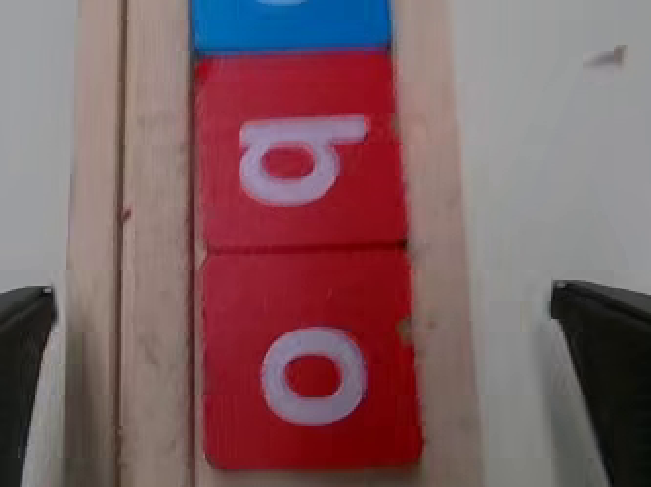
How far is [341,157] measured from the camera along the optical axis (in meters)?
0.112

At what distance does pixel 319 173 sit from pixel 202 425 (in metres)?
0.039

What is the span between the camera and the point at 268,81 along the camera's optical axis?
11.4cm

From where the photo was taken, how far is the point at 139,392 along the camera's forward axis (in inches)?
4.28

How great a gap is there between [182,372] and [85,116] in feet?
0.142

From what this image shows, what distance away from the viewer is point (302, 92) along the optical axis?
0.375 feet

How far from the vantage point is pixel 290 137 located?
0.369 feet

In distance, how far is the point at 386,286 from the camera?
0.353 feet

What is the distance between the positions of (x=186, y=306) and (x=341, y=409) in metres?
0.027

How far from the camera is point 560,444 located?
11.2cm

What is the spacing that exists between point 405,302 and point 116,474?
0.047 metres

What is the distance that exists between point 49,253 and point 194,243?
2.2cm

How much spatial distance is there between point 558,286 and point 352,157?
0.034 m

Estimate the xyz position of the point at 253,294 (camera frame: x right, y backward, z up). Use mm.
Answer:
(-10, -106, -7)

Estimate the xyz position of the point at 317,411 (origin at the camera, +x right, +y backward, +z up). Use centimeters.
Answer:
(-0.1, -10.3, -2.2)

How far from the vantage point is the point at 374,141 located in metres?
0.114

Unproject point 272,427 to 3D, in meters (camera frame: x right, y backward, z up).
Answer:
(-0.007, -0.103, -0.024)

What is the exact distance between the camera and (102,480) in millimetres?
106
